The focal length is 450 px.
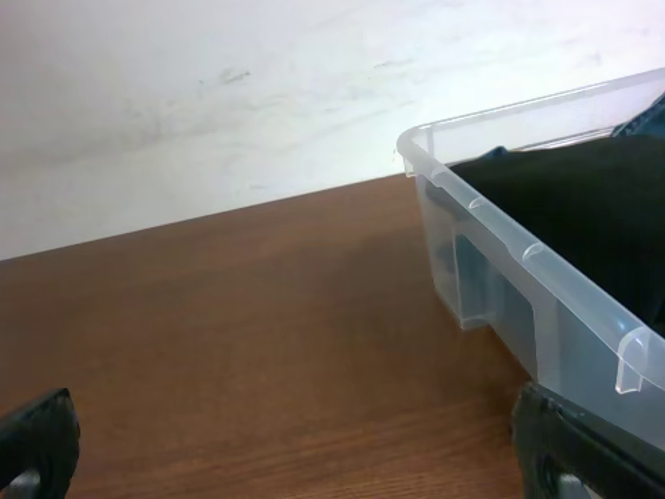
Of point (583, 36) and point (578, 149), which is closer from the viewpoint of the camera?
point (578, 149)

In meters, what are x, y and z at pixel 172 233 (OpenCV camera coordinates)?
(-0.218, -0.022, 0.596)

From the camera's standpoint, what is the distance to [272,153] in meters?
0.602

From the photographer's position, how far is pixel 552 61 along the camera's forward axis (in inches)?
23.32

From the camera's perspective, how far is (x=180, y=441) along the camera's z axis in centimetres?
29.9

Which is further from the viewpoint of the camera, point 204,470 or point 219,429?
point 219,429

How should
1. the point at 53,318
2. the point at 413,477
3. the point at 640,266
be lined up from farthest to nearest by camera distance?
1. the point at 53,318
2. the point at 413,477
3. the point at 640,266

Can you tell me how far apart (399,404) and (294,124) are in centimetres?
40.3

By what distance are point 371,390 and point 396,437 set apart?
0.041 metres

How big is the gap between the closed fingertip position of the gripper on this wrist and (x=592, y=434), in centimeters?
5.4

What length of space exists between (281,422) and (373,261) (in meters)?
0.200

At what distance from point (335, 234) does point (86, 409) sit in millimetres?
299

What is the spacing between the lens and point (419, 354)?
0.336 meters

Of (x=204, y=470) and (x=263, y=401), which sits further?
(x=263, y=401)

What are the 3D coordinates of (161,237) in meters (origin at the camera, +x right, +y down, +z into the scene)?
(-0.231, -0.016, 0.589)

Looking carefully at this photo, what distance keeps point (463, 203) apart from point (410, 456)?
0.149 metres

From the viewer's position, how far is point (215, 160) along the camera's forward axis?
596mm

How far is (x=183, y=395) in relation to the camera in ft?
1.102

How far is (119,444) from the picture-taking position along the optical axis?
304mm

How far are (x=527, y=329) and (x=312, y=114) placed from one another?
1.334ft

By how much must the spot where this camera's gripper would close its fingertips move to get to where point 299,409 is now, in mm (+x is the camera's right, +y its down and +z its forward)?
(-14, 76, 213)

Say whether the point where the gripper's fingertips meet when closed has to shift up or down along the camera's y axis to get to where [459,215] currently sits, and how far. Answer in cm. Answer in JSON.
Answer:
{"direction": "up", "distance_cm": 5.3}

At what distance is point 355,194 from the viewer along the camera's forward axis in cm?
59.7

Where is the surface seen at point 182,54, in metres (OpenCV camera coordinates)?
(-0.182, -0.236, 0.530)

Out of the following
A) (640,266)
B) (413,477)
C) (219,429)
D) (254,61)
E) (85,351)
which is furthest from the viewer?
(254,61)

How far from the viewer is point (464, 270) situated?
31.2cm

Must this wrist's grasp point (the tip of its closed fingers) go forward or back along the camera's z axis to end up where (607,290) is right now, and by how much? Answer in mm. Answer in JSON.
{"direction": "forward", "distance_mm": 102}
